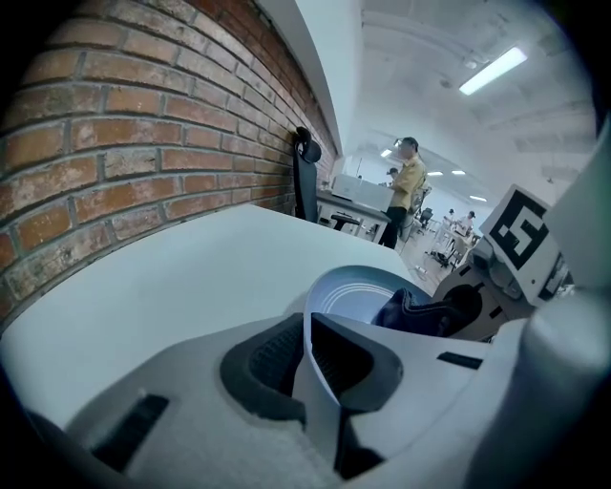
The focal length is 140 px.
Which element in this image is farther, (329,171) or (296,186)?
(329,171)

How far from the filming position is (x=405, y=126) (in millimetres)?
1908

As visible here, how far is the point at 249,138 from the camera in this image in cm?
42.3

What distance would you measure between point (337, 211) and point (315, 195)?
0.29 metres

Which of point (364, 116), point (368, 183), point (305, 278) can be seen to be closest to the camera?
point (305, 278)

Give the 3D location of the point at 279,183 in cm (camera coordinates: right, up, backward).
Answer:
(-14.8, 34.1, -76.7)

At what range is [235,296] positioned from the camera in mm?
188

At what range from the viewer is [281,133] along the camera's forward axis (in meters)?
0.59

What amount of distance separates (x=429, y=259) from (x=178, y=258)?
3784 millimetres

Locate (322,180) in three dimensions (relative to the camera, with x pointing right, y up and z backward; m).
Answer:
(0.226, 0.891, -1.885)

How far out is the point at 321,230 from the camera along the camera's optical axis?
1.550 ft

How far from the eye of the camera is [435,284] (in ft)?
5.79

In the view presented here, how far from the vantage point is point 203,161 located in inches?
11.94

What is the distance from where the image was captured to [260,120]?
42.6 centimetres

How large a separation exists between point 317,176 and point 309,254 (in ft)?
4.89

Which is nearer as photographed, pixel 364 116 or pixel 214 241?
pixel 214 241

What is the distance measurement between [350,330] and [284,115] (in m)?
0.83
